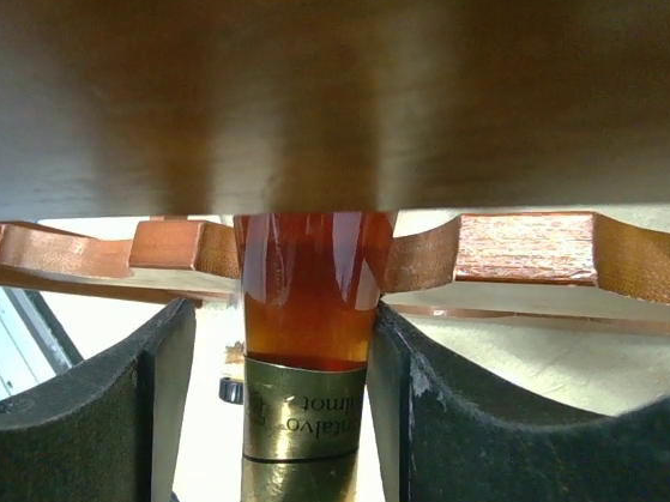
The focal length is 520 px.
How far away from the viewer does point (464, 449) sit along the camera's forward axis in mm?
67

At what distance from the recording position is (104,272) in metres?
0.171

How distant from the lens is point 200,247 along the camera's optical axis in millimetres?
137

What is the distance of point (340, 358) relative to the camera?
4.64 inches

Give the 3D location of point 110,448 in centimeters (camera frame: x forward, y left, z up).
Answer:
(7.3, 3.3, -2.9)

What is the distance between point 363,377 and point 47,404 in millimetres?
74

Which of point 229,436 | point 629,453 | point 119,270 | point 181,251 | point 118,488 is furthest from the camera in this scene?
point 229,436

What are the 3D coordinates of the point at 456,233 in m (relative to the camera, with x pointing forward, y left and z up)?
(0.112, -0.025, 0.004)

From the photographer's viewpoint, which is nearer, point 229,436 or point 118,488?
point 118,488

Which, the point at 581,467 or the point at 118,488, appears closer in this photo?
the point at 581,467

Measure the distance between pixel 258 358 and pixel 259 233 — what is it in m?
0.029

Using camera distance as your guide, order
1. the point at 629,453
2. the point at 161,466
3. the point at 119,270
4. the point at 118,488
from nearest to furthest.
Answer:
the point at 629,453 → the point at 118,488 → the point at 161,466 → the point at 119,270

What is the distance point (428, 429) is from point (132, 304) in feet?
1.013

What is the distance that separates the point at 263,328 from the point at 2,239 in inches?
4.75

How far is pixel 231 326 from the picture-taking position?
31.1 cm

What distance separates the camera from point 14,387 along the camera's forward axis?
14.98 inches

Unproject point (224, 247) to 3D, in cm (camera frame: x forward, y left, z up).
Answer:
(14.0, 3.0, 0.1)

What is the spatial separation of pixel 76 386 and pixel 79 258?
109 mm

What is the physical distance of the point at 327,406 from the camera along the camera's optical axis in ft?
0.379

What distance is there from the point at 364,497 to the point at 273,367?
0.179 metres

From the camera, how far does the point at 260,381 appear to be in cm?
11.7

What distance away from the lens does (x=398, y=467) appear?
104 millimetres
